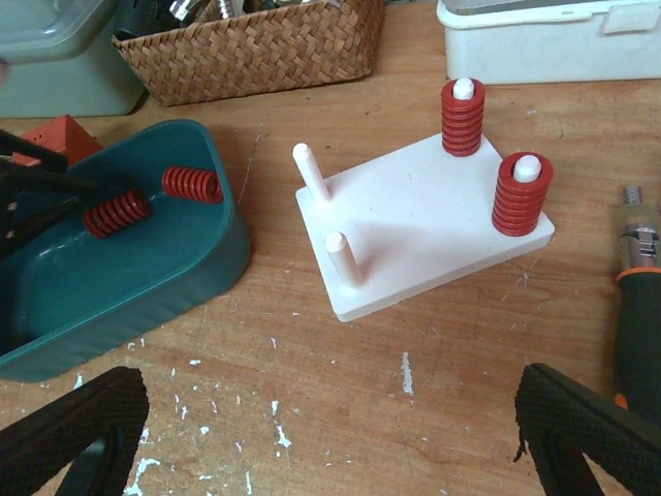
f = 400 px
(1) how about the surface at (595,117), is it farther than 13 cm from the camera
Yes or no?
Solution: Yes
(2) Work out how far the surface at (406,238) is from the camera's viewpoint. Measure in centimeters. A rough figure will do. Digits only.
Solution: 29
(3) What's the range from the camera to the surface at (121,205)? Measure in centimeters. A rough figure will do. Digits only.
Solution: 36
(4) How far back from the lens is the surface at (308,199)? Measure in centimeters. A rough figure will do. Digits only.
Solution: 33
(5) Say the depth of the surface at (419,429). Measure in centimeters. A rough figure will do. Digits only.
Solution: 24
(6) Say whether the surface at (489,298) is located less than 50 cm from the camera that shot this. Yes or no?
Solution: Yes
